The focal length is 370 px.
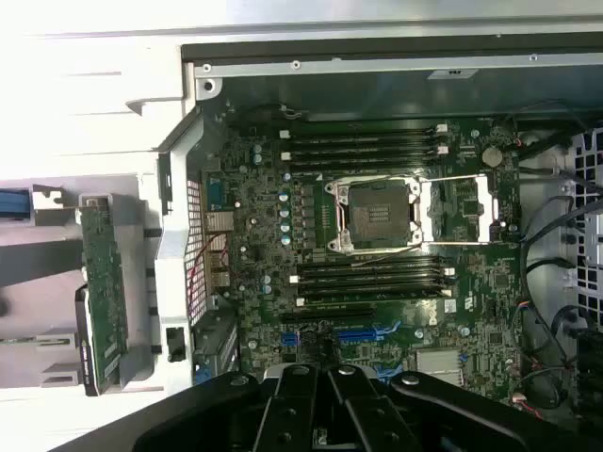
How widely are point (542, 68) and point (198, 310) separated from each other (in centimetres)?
28.7

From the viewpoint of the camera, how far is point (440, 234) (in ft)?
1.187

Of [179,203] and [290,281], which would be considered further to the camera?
[290,281]

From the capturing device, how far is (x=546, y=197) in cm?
37.8

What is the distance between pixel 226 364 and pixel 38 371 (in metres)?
0.222

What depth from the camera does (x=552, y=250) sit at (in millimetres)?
380

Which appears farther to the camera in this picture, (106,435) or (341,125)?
(341,125)

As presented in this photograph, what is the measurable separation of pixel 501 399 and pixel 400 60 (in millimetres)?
347

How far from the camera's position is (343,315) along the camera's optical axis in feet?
1.187

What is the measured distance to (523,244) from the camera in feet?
1.191

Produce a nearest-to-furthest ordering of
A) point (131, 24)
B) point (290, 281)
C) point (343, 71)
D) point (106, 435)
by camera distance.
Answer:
1. point (106, 435)
2. point (343, 71)
3. point (290, 281)
4. point (131, 24)

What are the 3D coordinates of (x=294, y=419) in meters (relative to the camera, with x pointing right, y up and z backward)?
(-0.001, -0.043, -0.083)

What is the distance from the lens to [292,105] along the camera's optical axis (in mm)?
298

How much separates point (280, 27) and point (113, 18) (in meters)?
0.166

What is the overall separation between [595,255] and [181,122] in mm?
324

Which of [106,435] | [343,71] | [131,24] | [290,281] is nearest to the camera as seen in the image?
[106,435]

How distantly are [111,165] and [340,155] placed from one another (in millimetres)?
229

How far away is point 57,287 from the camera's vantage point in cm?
36.7

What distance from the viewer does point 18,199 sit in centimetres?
31.5

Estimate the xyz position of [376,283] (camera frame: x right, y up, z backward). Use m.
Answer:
(0.074, -0.052, -0.361)

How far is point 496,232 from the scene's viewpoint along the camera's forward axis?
36.2 cm

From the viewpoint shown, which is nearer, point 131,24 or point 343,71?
point 343,71

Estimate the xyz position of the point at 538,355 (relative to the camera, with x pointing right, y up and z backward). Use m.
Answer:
(0.242, -0.128, -0.373)
